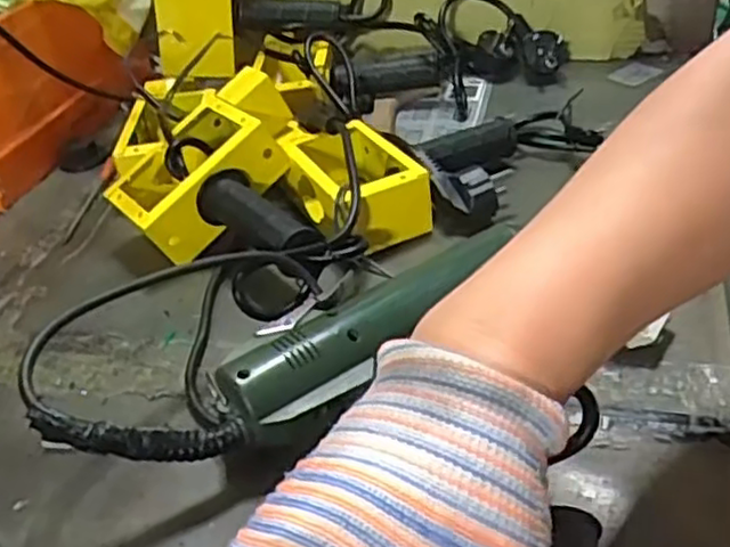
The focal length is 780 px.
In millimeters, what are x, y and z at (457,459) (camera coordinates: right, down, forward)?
(21, 42, 173)

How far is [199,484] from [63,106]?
0.389m

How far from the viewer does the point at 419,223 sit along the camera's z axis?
1.603ft

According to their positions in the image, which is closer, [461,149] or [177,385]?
[177,385]

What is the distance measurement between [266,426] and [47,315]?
0.663 feet

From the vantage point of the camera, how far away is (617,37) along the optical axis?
2.163 feet

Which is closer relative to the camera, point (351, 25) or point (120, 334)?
point (120, 334)

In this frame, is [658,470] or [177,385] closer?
[658,470]

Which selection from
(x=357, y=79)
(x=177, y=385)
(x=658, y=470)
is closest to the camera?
(x=658, y=470)

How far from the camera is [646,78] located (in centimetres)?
63.0

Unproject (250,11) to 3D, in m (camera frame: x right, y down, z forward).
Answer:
(-0.097, -0.222, 0.660)

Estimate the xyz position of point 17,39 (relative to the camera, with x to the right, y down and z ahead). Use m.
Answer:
(-0.261, -0.176, 0.588)

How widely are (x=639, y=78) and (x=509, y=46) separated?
4.32 inches

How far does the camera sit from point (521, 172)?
1.811 ft

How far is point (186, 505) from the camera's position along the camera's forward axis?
0.344 metres

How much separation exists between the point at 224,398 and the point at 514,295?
0.595ft

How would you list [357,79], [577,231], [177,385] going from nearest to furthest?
[577,231] → [177,385] → [357,79]

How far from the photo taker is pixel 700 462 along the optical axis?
329 millimetres

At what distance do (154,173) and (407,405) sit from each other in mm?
378

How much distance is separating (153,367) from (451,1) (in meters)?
0.415

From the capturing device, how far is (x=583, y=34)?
66.0 cm

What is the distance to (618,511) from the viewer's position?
314mm

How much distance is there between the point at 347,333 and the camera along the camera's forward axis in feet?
1.182
